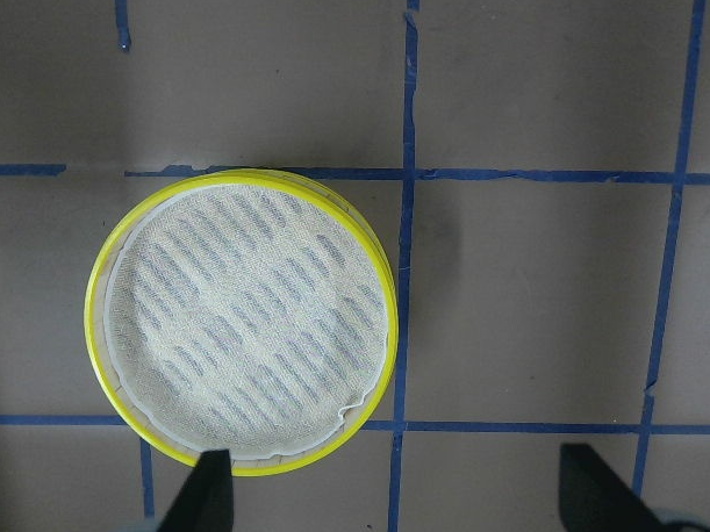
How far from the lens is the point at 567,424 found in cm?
51.6

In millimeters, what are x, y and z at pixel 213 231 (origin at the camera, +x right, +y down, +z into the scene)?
(-103, -25, 393)

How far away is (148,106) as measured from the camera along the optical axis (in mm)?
460

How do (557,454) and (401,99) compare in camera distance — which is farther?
(557,454)

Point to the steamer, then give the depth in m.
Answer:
(245, 333), 0.409 m

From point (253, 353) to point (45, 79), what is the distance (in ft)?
0.972

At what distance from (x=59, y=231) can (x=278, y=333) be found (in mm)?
234

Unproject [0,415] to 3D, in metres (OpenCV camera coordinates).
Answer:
(-0.343, 0.145, 0.518)

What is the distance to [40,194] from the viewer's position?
1.563 ft

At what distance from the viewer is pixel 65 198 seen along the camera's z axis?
18.77 inches

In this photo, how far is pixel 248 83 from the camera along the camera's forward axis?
456mm

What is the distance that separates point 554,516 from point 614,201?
31.2 cm

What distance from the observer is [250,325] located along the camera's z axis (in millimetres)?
408

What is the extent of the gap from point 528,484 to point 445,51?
41.1 cm

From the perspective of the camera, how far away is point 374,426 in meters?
0.518

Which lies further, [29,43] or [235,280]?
[29,43]

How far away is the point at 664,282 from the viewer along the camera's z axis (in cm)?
48.8

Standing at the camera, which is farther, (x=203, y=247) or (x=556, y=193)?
(x=556, y=193)
